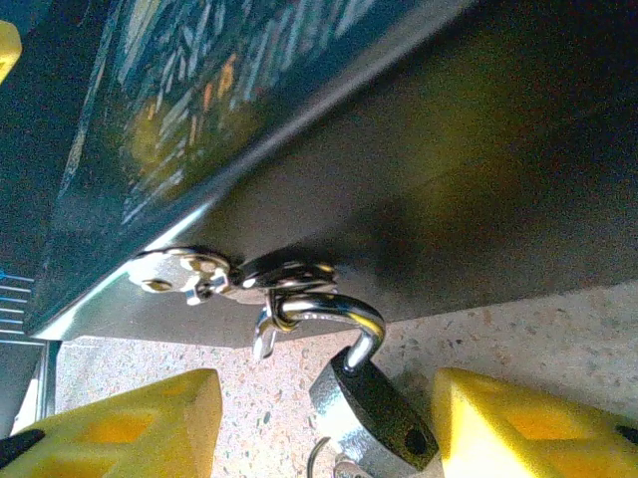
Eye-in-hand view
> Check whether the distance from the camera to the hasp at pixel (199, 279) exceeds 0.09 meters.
no
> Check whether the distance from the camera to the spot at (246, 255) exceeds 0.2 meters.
no
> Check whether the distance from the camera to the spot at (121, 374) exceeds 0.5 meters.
no
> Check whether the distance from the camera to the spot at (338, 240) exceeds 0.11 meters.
no
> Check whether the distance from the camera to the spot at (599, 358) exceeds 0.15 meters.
no
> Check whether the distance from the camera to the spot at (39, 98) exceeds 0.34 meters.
yes
